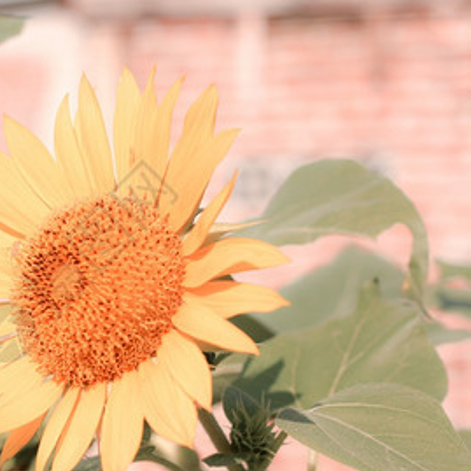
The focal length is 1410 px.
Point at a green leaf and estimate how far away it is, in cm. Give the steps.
Location: (347, 356)
Edges: (237, 380), (428, 340)
Size in the image = sqrt((428 - 237)**2 + (380 - 340)**2) = 195 px
Actual size ~ 10.0 cm
Depth = focal length * actual size / size in the image = 1410 * 10.0 / 195 = 72.3 cm
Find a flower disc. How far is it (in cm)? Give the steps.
Location: (97, 289)
Edges: (53, 379), (144, 202)
Size in the image = sqrt((144 - 53)**2 + (379 - 202)**2) = 199 px
Actual size ~ 8.7 cm
Depth = focal length * actual size / size in the image = 1410 * 8.7 / 199 = 61.6 cm
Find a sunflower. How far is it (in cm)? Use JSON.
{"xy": [97, 281], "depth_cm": 62.2}
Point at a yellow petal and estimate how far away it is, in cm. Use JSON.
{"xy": [121, 433], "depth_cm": 56.5}
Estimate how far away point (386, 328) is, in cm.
73.9
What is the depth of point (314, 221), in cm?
71.5
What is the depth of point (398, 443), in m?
0.578
